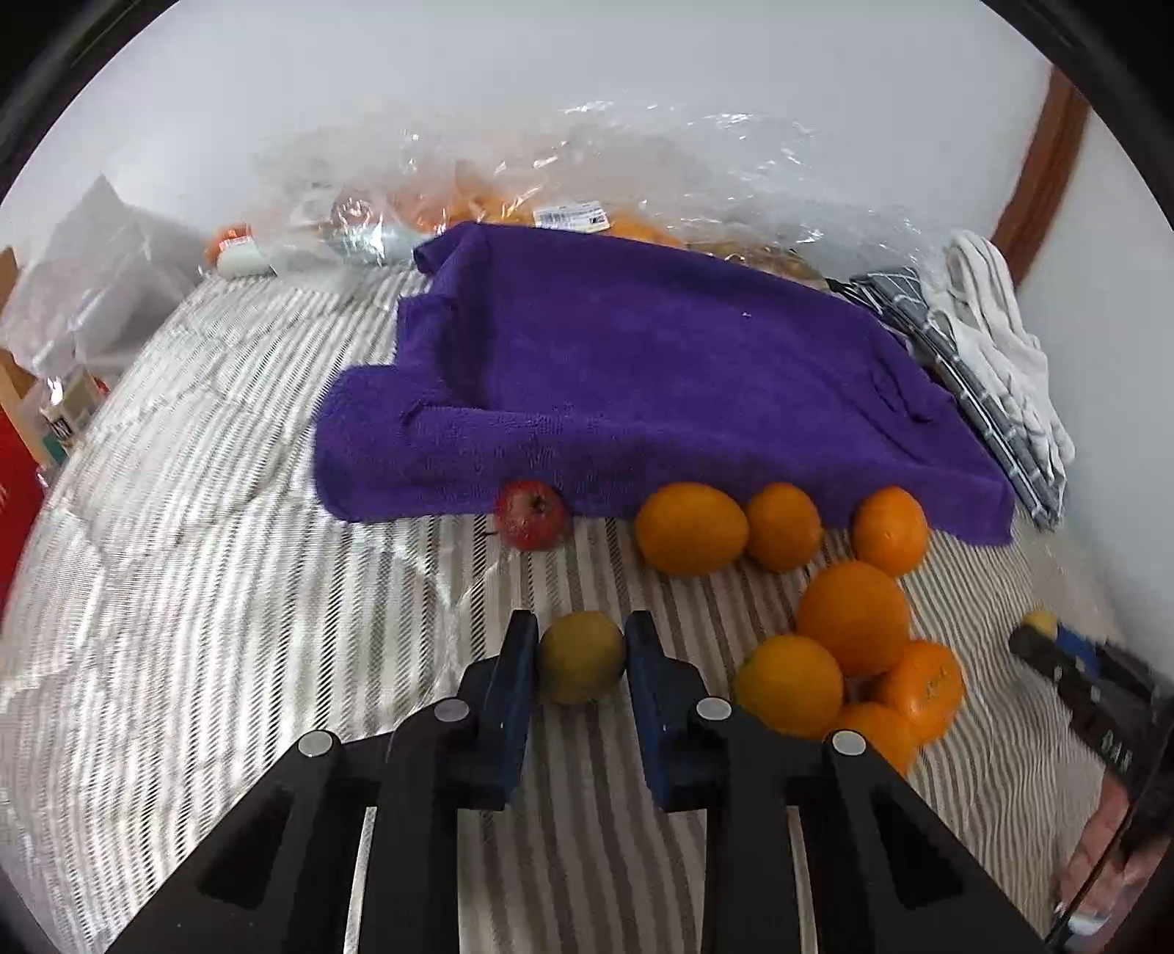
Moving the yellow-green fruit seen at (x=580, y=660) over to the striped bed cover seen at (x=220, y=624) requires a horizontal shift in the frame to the left.
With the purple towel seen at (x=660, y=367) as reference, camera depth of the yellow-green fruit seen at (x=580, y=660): closer.
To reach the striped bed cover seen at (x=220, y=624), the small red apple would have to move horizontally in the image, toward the left.
